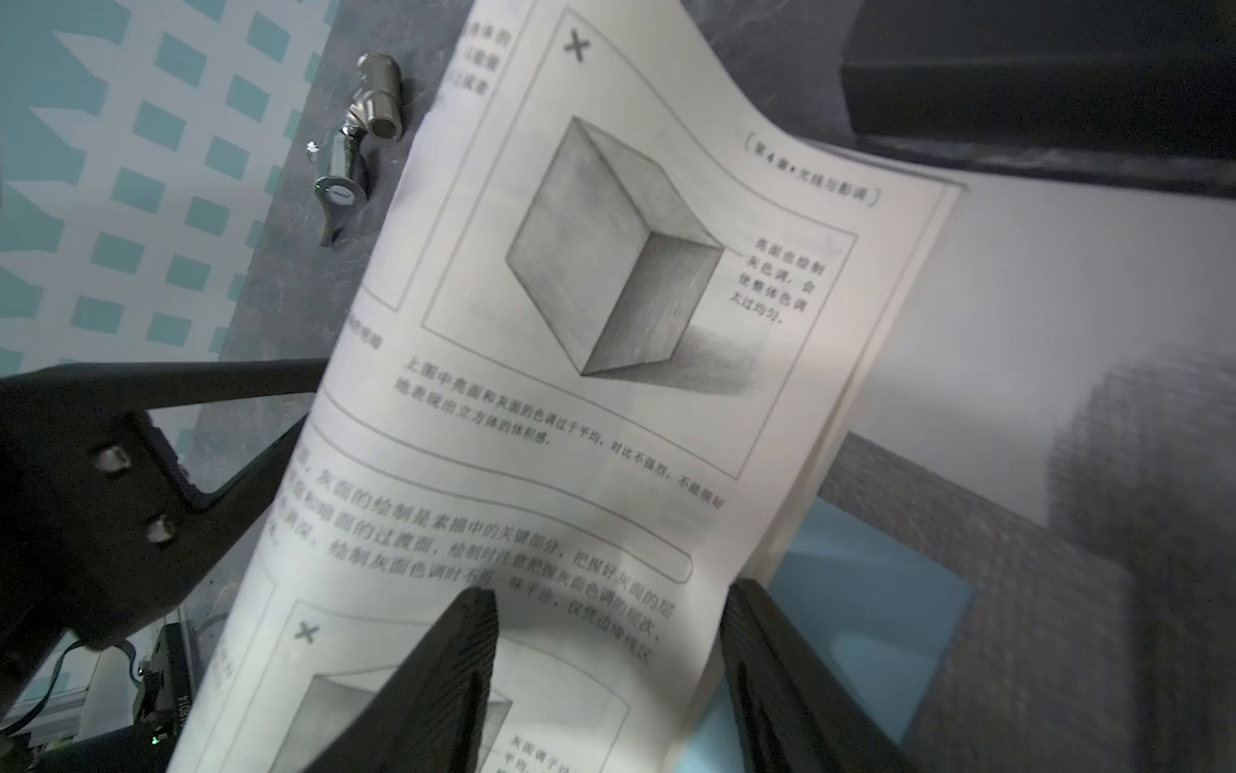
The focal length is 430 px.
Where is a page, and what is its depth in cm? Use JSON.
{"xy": [611, 436], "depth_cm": 10.6}
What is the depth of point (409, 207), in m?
0.082
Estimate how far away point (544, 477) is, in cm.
10.1
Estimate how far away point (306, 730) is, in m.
0.089
